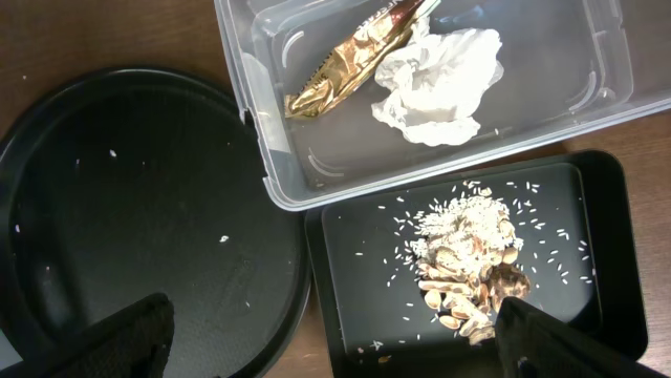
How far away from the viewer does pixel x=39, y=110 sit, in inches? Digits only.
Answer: 13.8
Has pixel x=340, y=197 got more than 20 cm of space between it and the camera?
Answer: yes
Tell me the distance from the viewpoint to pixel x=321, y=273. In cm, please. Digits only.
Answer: 33.7
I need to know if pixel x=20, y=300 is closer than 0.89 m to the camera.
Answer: yes
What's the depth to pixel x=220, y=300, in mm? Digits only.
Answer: 355
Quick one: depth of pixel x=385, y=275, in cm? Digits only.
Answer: 33.7
